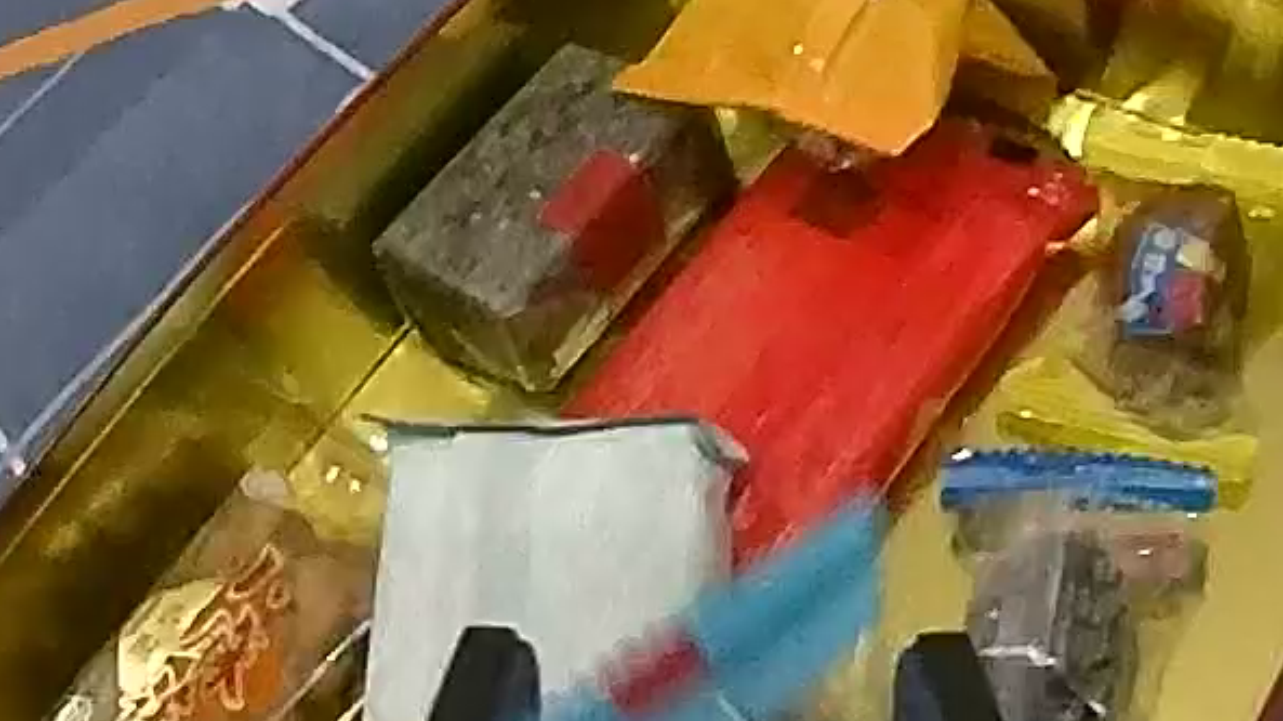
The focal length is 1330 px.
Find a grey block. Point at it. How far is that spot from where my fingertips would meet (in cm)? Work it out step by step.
Where the fingertips would meet: at (718, 677), depth ≈ 12.9 cm
Grey block: at (541, 204), depth ≈ 23.3 cm
Forward = object depth − fingertip depth = 23.3 − 12.9 = 10.4 cm
Right of the fingertips ≈ -3.0 cm
Down from the fingertips ≈ -5.5 cm
Total distance = √(forward² + right² + down²) = √(10.4² + (-3.0)² + (-5.5)²) = 12.1 cm
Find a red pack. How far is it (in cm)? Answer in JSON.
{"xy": [844, 312], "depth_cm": 21.9}
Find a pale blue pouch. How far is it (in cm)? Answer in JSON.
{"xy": [520, 551], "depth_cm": 18.9}
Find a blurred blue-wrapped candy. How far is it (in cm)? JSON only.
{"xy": [715, 680], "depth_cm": 12.0}
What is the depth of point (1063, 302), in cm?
22.3
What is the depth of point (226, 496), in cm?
22.8
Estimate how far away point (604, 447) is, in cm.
19.3
